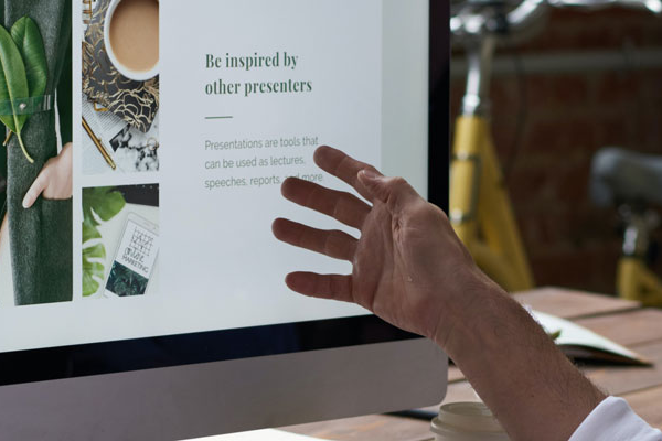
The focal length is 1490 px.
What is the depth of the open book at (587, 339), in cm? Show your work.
Opposite edges: (529, 312), (651, 362)
Physical span ≈ 12.7 cm
Span in the image = √((651 − 529)² + (362 − 312)²) = 132 px
Depth = focal length × physical span / span in the image = 1490 × 12.7 / 132 = 143.4 cm
